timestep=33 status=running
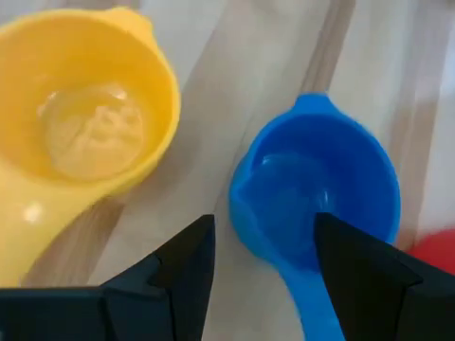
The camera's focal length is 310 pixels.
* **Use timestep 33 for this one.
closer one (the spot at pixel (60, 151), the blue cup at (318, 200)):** spot at pixel (60, 151)
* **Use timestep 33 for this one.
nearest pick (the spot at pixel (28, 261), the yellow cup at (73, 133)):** spot at pixel (28, 261)
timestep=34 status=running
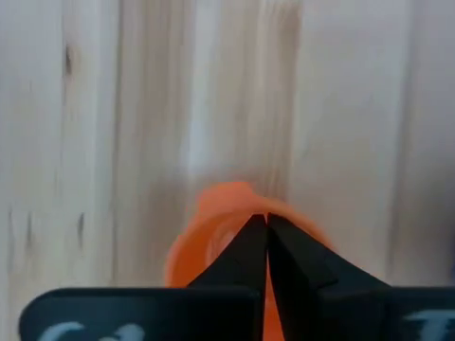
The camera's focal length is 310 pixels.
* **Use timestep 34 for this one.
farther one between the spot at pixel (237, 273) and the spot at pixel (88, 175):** spot at pixel (88, 175)
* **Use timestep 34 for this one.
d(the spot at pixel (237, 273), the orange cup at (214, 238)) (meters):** 0.07
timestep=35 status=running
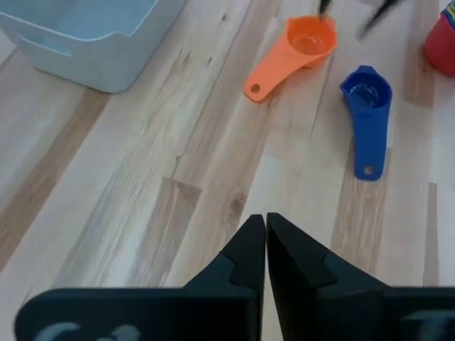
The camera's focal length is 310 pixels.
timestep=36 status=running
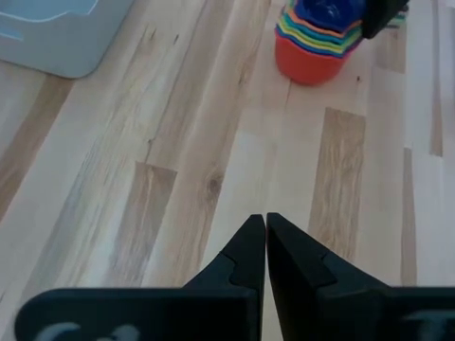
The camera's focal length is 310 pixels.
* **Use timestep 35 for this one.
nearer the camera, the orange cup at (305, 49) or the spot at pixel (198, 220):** spot at pixel (198, 220)
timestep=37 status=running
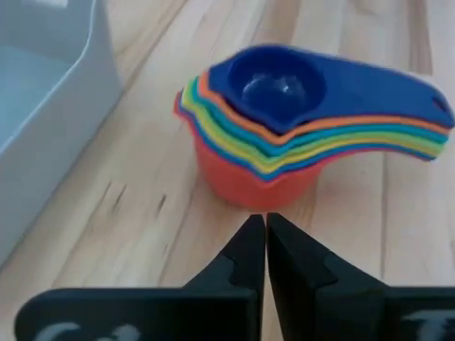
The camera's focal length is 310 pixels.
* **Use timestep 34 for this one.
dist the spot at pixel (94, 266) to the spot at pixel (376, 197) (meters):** 0.13
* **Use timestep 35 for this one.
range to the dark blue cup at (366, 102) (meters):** 0.33
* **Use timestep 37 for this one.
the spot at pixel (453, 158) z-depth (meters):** 0.22
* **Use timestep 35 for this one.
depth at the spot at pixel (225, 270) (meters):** 0.07
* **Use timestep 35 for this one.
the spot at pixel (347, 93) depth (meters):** 0.34
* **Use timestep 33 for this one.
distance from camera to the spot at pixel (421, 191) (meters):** 0.20
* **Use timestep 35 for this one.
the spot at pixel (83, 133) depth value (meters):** 0.32
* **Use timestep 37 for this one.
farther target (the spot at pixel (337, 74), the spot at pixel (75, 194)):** spot at pixel (75, 194)
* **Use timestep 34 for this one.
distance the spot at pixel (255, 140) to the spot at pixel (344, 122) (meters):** 0.04
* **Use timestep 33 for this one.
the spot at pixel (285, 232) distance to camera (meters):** 0.17
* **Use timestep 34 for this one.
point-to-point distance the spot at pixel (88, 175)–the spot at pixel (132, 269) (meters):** 0.05
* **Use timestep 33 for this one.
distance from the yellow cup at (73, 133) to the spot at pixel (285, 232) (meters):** 0.12
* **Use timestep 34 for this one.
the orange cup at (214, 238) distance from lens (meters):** 0.13
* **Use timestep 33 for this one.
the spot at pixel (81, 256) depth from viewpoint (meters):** 0.14
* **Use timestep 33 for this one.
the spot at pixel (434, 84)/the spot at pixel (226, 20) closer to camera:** spot at pixel (226, 20)
